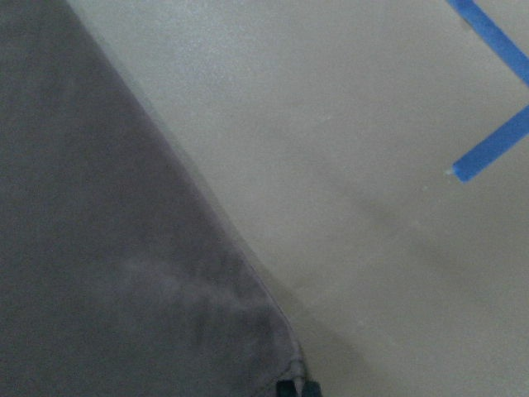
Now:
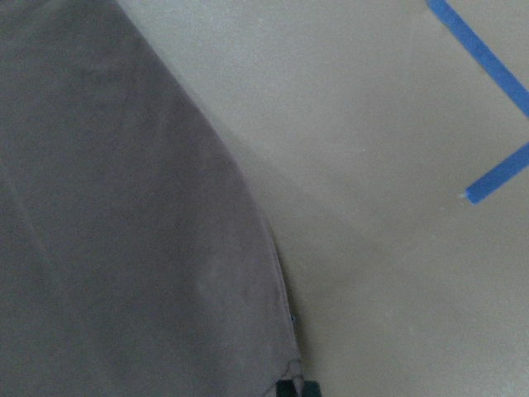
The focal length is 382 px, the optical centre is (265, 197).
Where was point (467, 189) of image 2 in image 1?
[454, 165]
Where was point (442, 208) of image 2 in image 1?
[426, 188]
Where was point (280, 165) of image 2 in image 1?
[222, 138]
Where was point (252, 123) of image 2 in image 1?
[187, 87]
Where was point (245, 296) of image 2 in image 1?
[172, 309]
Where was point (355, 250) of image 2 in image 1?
[320, 243]
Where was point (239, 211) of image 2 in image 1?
[168, 196]
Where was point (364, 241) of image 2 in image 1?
[331, 232]
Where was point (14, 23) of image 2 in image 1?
out of view
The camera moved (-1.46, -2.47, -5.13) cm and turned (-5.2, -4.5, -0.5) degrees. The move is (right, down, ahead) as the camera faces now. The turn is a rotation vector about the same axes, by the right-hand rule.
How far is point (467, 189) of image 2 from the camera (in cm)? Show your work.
Same point in image 1: (454, 165)
Lens distortion: small
With the camera's turn undone = (454, 165) rotated by (5.2, 4.5, 0.5) degrees = (496, 129)
Parallax in y = 129 - 189 = -60 px
Pixels from centre = 129 - 197 = -68 px
Depth = (focal length * move down - pixels from centre * move ahead) / parallax = (382 * (-2.47) - (-68) * (-5.13)) / (-60) = (-943.54 - 348.84) / (-60) = -1292.38 / (-60) = 21.5 cm
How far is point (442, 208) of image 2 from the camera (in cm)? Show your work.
Same point in image 1: (426, 188)
Lens distortion: small
With the camera's turn undone = (426, 188) rotated by (5.2, 4.5, 0.5) degrees = (464, 154)
Parallax in y = 154 - 208 = -54 px
Pixels from centre = 154 - 197 = -43 px
Depth = (focal length * move down - pixels from centre * move ahead) / parallax = (382 * (-2.47) - (-43) * (-5.13)) / (-54) = (-943.54 - 220.59) / (-54) = -1164.13 / (-54) = 21.6 cm
